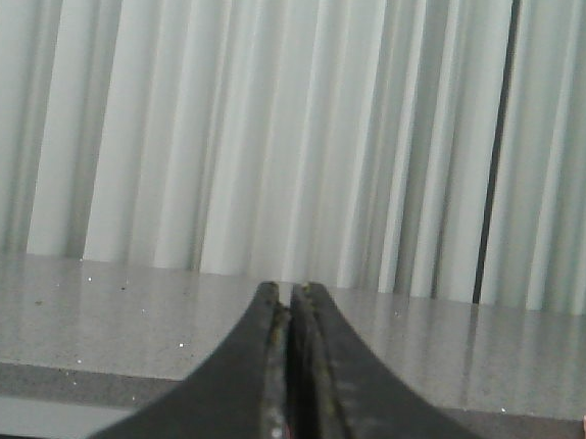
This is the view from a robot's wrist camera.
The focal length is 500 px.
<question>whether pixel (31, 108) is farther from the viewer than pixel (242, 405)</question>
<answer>yep</answer>
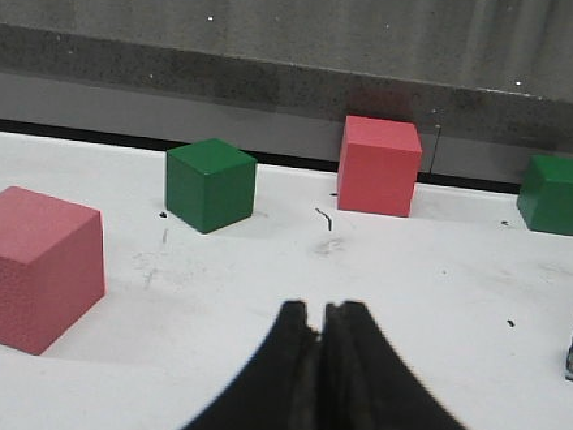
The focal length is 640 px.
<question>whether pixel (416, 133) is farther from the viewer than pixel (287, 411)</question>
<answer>yep</answer>
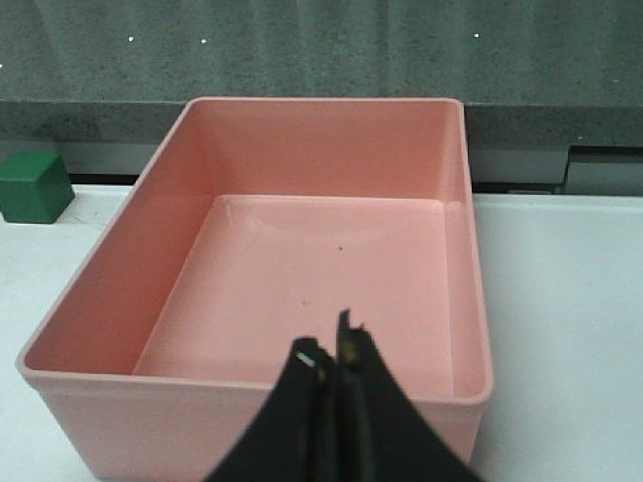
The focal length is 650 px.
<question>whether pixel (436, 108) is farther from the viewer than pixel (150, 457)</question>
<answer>yep</answer>
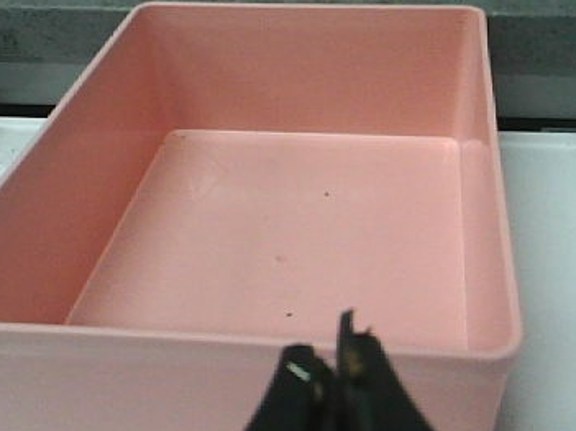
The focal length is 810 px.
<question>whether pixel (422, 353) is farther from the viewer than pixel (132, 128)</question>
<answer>nope</answer>
